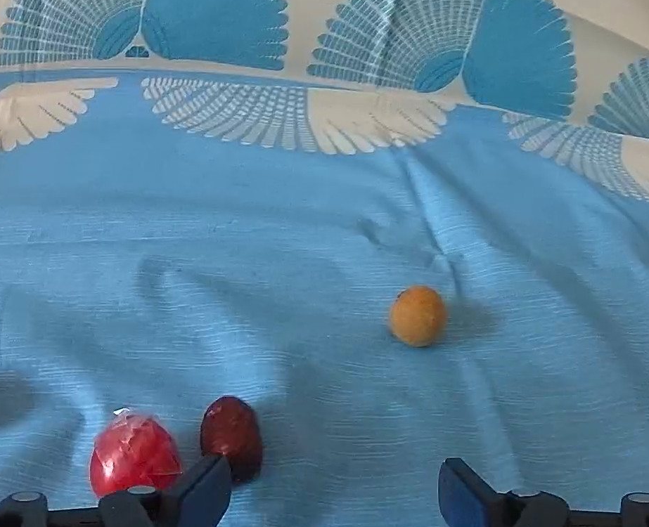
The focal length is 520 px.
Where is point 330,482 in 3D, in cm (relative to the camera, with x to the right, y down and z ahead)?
(0.2, 7.2, 16.2)

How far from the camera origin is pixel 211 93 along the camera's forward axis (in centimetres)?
41.2

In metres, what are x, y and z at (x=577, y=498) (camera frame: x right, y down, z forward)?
(0.093, 0.083, 0.162)

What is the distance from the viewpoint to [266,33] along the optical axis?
428 mm

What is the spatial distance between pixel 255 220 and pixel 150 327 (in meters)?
0.091

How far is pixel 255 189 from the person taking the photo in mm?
303

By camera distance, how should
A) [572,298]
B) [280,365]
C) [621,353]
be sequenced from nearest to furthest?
[280,365]
[621,353]
[572,298]

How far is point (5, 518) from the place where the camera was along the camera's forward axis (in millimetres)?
71

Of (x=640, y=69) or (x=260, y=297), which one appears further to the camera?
(x=640, y=69)

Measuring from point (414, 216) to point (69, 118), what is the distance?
10.78 inches

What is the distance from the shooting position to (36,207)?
274 mm

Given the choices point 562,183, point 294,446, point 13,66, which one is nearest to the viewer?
point 294,446

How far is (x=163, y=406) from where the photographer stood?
17.9 centimetres

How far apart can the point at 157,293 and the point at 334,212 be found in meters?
0.112

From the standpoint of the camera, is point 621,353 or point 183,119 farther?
point 183,119

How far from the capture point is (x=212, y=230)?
0.267 metres

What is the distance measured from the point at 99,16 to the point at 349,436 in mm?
410

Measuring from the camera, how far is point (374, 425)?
184mm

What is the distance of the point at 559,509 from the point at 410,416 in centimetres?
11.0

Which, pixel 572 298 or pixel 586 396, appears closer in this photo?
pixel 586 396

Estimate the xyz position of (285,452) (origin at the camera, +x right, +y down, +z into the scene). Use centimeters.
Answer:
(-1.4, 6.4, 16.9)

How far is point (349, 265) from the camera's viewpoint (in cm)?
25.6

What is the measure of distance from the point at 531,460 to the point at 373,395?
6.6 centimetres
